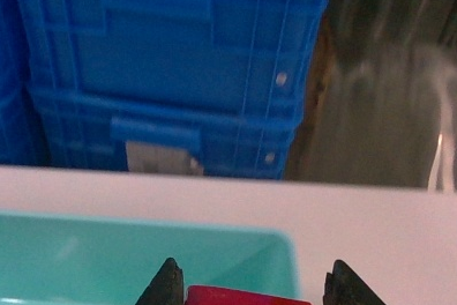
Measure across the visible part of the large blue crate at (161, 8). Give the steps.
Actual size: about 30.1 cm
Edges: (22, 15), (325, 1)
Size in the image = sqrt((325 - 22)^2 + (15 - 1)^2) = 303 px
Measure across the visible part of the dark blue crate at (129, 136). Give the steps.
Actual size: about 29.7 cm
Edges: (42, 126), (287, 154)
Size in the image = sqrt((287 - 42)^2 + (154 - 126)^2) = 247 px
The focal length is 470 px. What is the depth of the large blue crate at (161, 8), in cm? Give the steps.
Distance from the camera = focal length * actual size / size in the image = 470 * 30.1 / 303 = 46.7 cm
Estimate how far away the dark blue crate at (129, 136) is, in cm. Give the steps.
Distance from the camera = focal length * actual size / size in the image = 470 * 29.7 / 247 = 56.5 cm
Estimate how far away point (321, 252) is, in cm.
44.7
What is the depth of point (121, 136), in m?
0.536
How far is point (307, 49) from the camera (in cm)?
46.6
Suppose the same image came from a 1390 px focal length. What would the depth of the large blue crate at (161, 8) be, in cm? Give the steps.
Distance from the camera = focal length * actual size / size in the image = 1390 * 30.1 / 303 = 138.1 cm
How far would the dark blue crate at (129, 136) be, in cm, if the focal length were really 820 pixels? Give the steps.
Distance from the camera = focal length * actual size / size in the image = 820 * 29.7 / 247 = 98.6 cm
